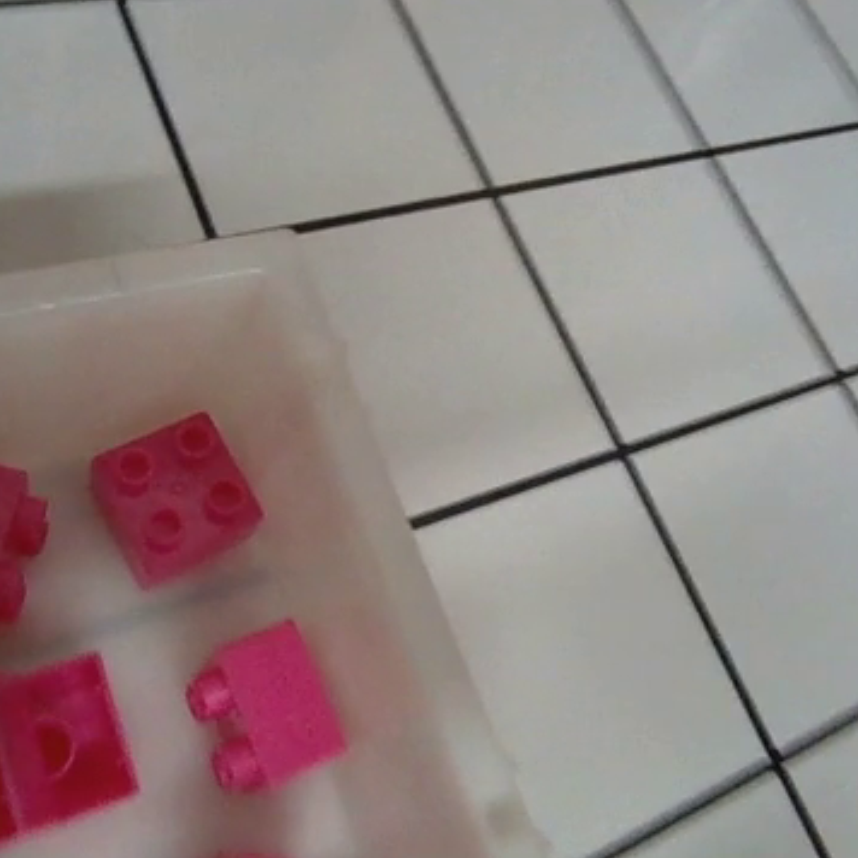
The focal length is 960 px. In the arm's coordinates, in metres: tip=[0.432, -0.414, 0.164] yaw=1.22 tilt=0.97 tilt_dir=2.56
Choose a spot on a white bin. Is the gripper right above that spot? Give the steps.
White bin: pixel (355, 437)
Going straight down, the gripper lands at: (201, 839)
Offset right in the image ≈ 0.013 m
Offset up in the image ≈ 0.070 m
Image right, in the arm's axes = (cos(yaw), sin(yaw)) = (cos(1.22), sin(1.22)) = (0.344, 0.939)
Image up, in the arm's axes = (-sin(yaw), cos(yaw)) = (-0.939, 0.344)
Move = offset right * image right + offset up * image up = 0.013 * (0.344, 0.939) + 0.070 * (-0.939, 0.344) = (-0.061, 0.036) m
Goal = tip + move = (0.432, -0.414) + (-0.061, 0.036) = (0.371, -0.378) m
Length of the move = sqrt((-0.061)^2 + 0.036^2) = 0.071 m
Lined up (within 0.02 m)? 0.071 >= 0.02, so no
